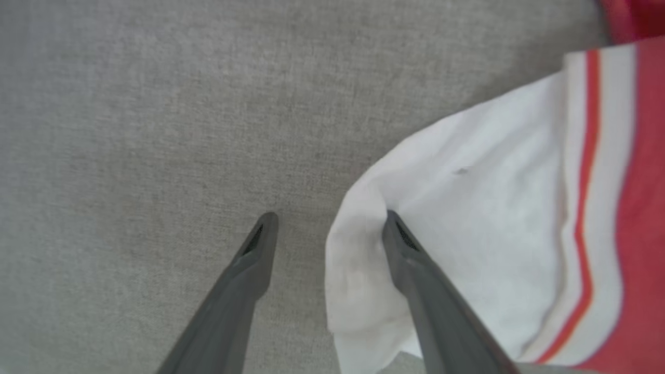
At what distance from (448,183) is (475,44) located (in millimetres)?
48

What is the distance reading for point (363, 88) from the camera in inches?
3.49

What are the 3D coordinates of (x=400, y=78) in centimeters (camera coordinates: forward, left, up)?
(8.7, -2.3, 3.5)

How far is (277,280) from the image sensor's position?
105mm

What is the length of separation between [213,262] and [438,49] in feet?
0.39

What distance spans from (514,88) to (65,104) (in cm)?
17.4

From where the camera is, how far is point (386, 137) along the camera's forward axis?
0.09 m

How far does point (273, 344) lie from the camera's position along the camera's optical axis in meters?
0.11

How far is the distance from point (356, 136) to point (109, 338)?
0.506 feet

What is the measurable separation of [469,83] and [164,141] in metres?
0.11

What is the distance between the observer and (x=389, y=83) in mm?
88

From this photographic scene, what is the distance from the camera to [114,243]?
10.7 cm

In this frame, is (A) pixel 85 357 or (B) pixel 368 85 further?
(A) pixel 85 357

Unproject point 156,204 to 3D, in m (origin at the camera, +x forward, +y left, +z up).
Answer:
(0.102, 0.072, -0.010)

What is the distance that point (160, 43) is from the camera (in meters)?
0.09

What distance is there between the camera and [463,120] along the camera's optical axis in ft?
0.28

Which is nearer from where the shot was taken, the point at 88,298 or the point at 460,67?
the point at 460,67

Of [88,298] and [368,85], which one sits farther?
[88,298]

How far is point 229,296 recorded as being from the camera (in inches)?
2.47

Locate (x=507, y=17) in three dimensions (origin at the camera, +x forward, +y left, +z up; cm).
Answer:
(8.3, -5.9, 5.5)

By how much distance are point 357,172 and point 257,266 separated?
4.6 centimetres
